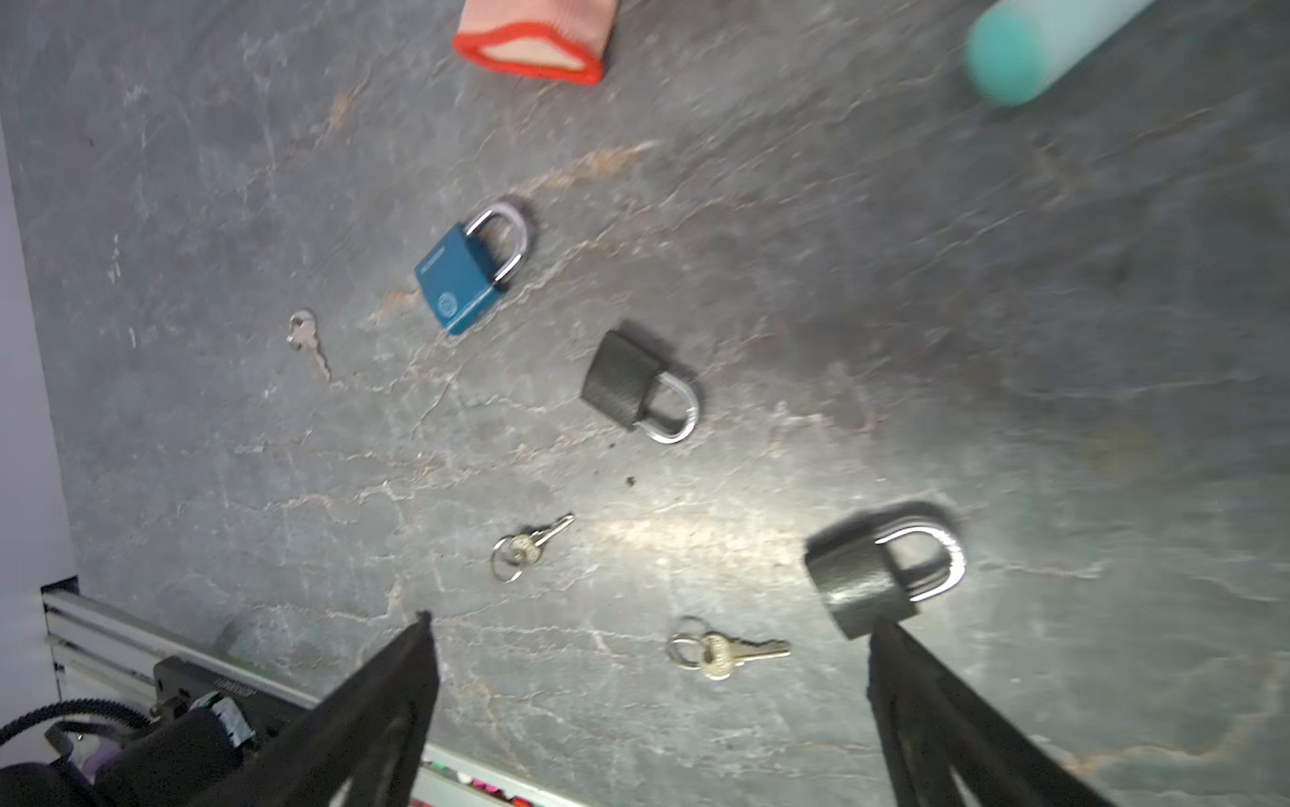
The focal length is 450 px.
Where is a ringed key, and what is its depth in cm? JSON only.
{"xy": [523, 548], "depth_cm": 22.8}
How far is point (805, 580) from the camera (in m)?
0.18
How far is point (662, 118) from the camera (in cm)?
18.3
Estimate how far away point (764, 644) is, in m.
0.19
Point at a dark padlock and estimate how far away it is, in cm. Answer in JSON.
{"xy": [635, 387], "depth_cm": 18.7}
